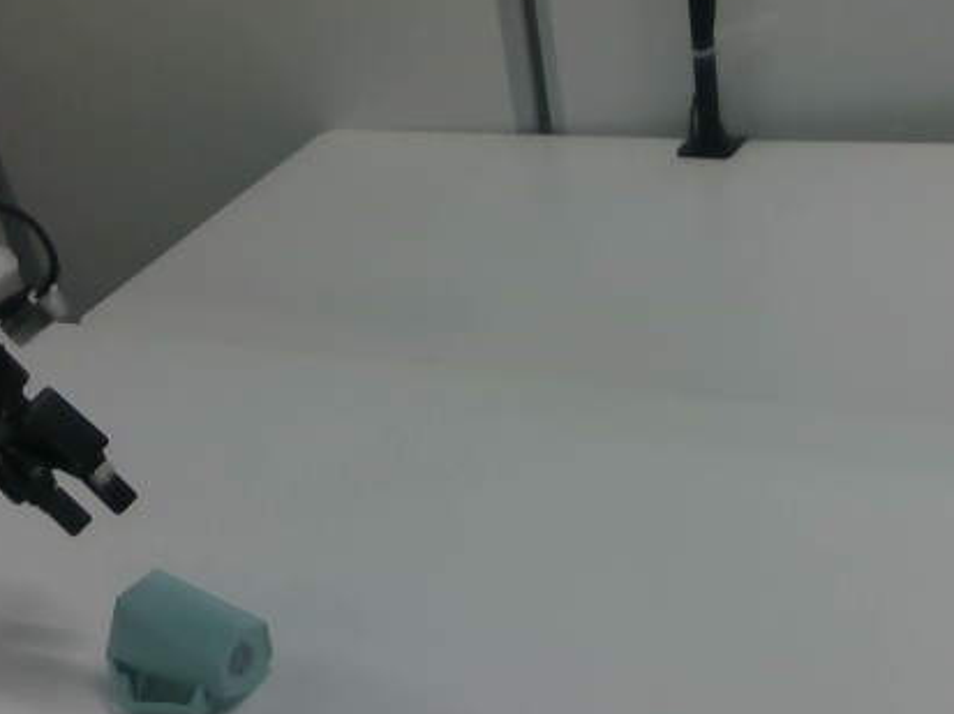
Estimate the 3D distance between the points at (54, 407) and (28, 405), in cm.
1.7
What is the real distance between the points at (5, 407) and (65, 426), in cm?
5.1
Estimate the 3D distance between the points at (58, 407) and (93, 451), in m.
0.040
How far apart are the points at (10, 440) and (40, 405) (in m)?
0.051
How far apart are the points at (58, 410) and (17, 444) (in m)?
0.051
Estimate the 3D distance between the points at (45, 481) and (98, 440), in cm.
11.8
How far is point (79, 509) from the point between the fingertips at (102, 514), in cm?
4.5
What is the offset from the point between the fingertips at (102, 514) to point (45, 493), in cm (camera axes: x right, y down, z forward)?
-5.2, -1.6, 2.2
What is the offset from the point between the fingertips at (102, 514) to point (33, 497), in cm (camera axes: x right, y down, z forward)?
-5.9, -1.2, 1.5
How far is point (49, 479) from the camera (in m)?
1.111
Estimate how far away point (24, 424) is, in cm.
102.3
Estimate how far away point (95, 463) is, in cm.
103.2
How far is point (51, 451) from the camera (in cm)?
103.1
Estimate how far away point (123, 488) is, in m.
1.042
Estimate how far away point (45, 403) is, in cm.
100.7
